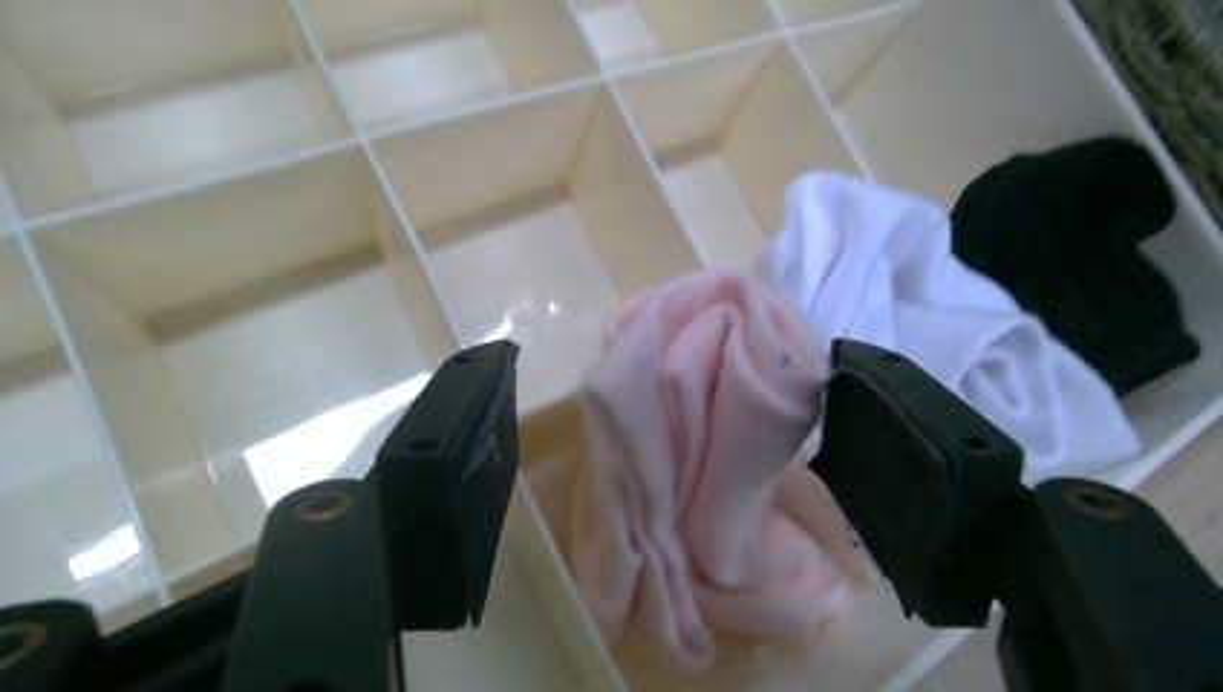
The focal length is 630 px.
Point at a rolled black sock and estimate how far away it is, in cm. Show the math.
Location: (1077, 252)
Edge pixels: (1002, 162), (1180, 313)
Span in pixels = sqrt((1180 - 1002)^2 + (313 - 162)^2) = 233 px
Physical span: about 5.3 cm
Distance from the camera = focal length * physical span / span in pixels = 630 * 5.3 / 233 = 14.3 cm
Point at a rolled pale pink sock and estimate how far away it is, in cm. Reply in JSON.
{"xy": [708, 462], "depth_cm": 9.5}
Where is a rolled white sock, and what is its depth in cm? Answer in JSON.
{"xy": [924, 309], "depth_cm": 14.8}
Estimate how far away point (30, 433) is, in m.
0.134
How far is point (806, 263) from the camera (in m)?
0.139
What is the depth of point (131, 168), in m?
0.154
